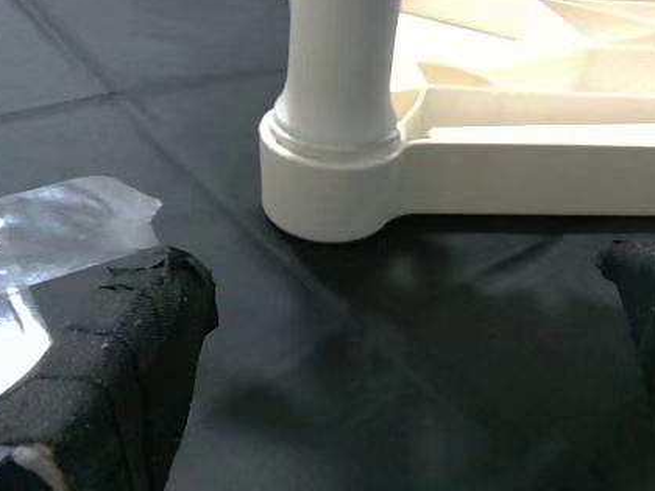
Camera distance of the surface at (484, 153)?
23.5 centimeters
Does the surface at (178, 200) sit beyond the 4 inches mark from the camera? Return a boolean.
true
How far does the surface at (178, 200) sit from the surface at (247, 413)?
11.2 centimeters
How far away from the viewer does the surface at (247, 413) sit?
17.5 centimeters
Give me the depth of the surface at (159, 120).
31.7 centimeters
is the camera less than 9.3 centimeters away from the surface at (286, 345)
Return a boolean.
false
